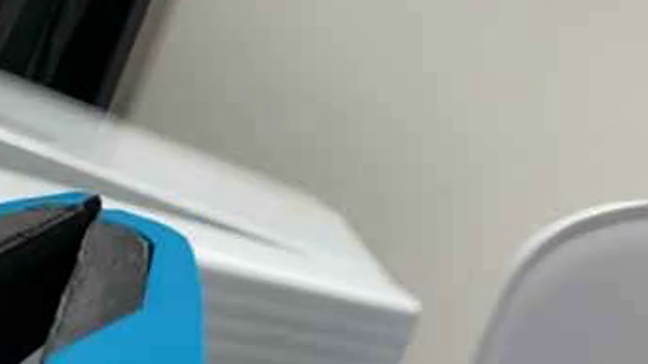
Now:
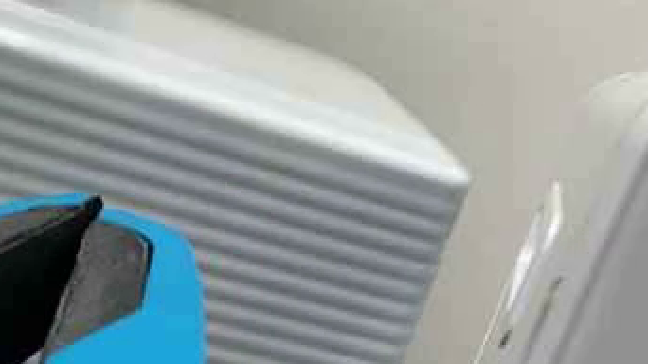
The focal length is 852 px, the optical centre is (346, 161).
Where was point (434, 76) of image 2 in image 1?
[405, 219]
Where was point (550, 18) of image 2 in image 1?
[514, 170]
